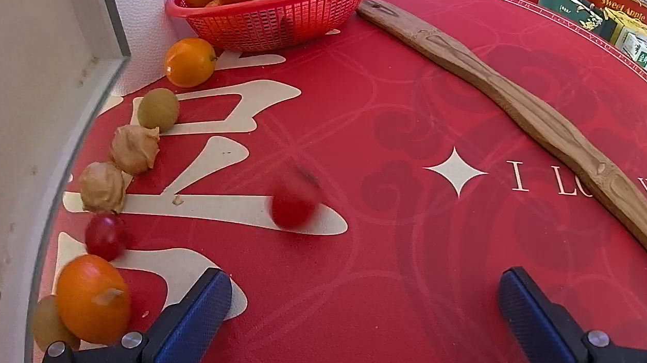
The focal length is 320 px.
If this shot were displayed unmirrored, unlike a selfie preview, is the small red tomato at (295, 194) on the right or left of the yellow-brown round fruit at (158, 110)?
Right.
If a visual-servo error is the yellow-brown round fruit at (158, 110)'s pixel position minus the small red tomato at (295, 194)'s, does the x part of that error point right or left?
Left.
